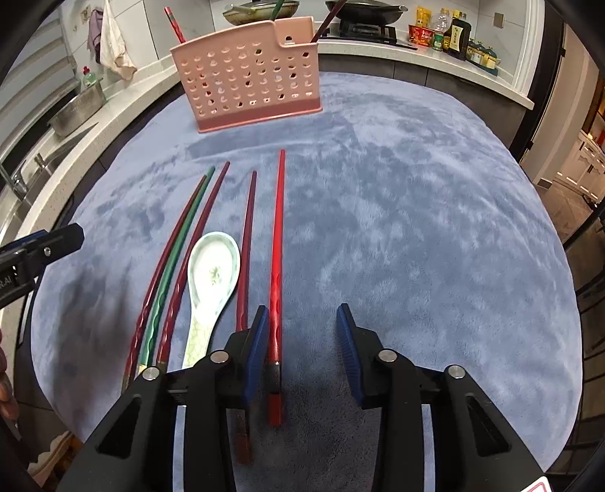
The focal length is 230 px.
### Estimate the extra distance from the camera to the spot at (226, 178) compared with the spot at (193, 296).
approximately 2.9 inches

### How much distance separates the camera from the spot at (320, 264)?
approximately 6.4 inches

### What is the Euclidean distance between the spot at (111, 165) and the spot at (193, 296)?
approximately 14.4 inches

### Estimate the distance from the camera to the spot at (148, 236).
approximately 7.5 inches

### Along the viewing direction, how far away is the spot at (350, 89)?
approximately 13.0 inches

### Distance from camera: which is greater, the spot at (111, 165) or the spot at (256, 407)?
the spot at (111, 165)

